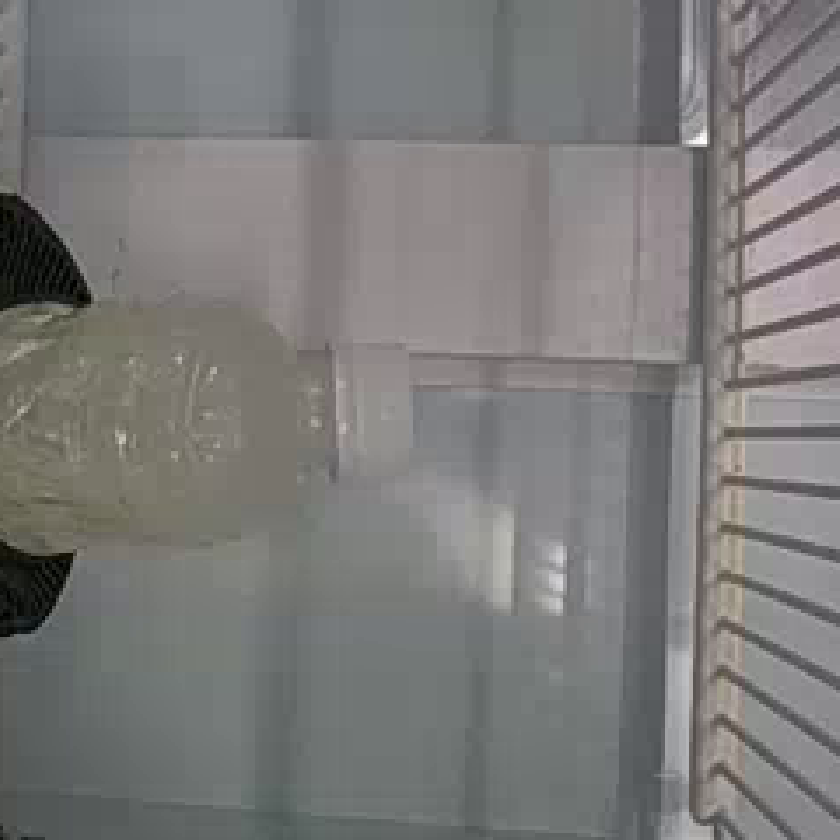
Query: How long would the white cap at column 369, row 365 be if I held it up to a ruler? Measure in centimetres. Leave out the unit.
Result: 2.9
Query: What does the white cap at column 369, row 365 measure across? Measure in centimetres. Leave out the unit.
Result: 1.6
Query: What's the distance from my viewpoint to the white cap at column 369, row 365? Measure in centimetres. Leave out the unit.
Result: 16.3
